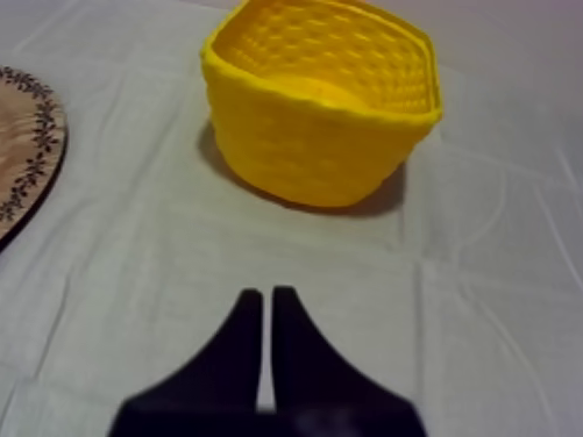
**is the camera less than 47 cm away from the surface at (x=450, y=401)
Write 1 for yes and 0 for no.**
1

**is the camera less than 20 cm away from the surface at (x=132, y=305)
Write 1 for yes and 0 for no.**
0

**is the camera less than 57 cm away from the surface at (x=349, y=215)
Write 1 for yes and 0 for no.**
1

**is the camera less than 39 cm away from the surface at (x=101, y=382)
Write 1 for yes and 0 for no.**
1

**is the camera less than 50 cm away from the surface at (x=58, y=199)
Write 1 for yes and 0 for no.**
1

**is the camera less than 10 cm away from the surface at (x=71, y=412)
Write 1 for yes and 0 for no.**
0

